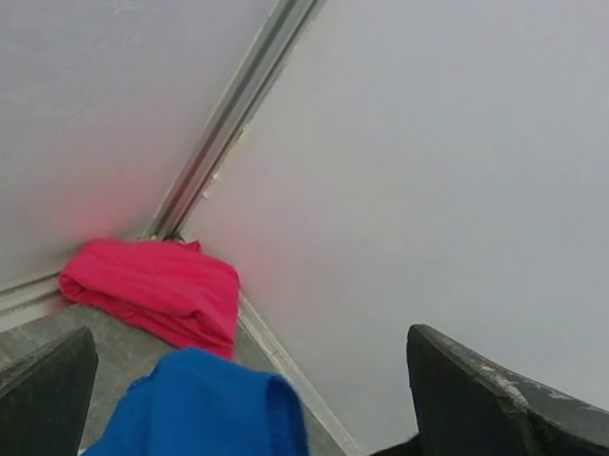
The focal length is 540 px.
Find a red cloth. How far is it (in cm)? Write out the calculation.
Pixel: (171, 291)
Edge pixels: (66, 266), (238, 306)
Size in the image = √((238 - 66)² + (306 - 266)²) = 177 px
Physical size ≈ 21.1 cm
Depth = focal length · physical size / size in the image = 540 · 21.1 / 177 = 64.4 cm
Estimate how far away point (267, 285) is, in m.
0.700
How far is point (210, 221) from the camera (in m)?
0.740
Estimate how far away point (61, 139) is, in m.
0.504
